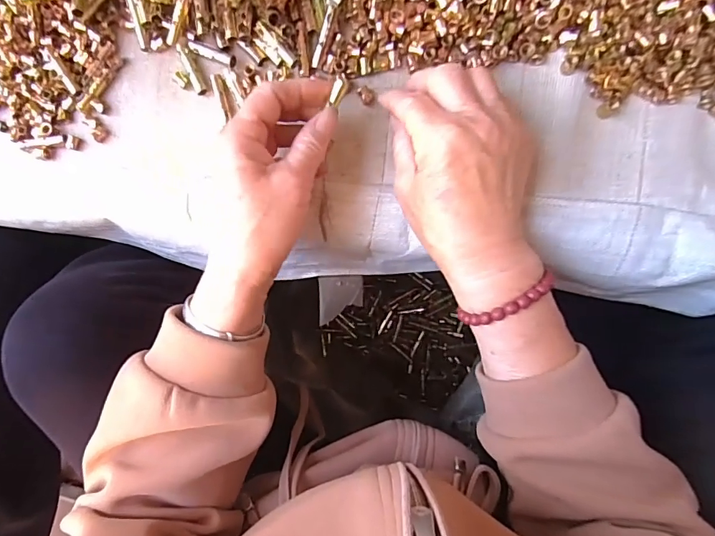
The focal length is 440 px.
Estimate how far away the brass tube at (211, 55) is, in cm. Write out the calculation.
Opposite edges: (187, 44), (235, 62)
True size ≈ 3.8 cm
Size in the image = √((235 - 187)² + (62 - 44)²) = 51 px
Depth = focal length · true size / size in the image = 440 · 3.8 / 51 = 32.8 cm
